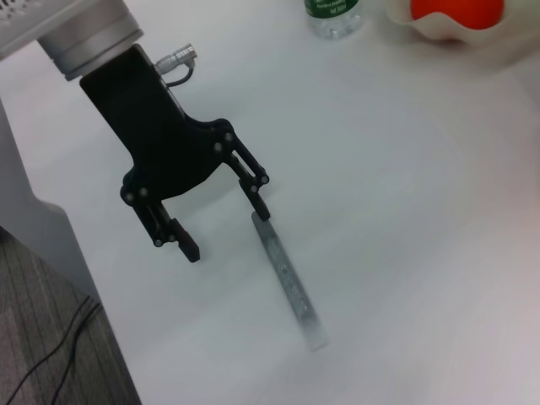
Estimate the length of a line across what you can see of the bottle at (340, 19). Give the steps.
Real size ≈ 5.5 cm
Opposite edges: (309, 19), (360, 19)
Apparent size = 360 - 309 = 51 px
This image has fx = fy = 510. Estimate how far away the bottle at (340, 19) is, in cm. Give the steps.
Distance from the camera = focal length * real size / apparent size = 510 * 5.5 / 51 = 55.0 cm
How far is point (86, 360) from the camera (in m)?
1.299
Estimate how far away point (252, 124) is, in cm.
51.9
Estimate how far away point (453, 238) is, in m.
0.377
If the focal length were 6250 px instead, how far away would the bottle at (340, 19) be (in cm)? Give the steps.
Distance from the camera = focal length * real size / apparent size = 6250 * 5.5 / 51 = 674.0 cm
